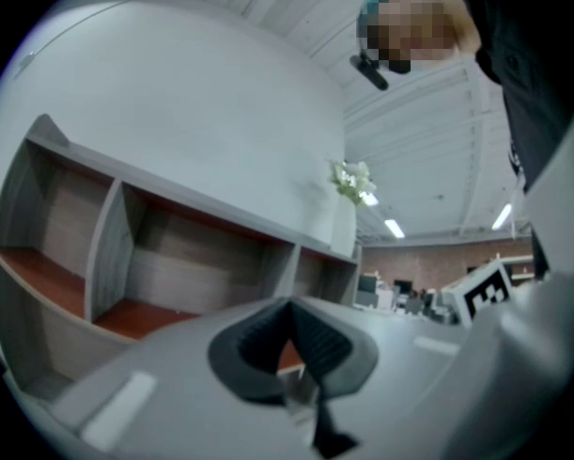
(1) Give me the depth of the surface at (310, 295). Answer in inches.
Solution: 17.6 inches
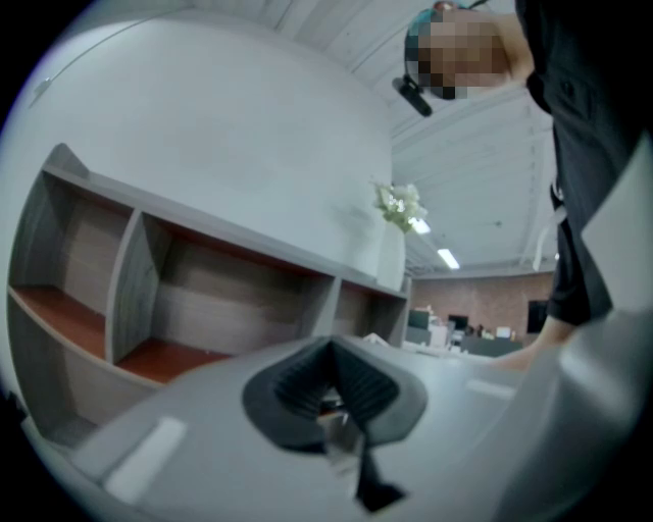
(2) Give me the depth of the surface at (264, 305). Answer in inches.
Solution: 12.1 inches
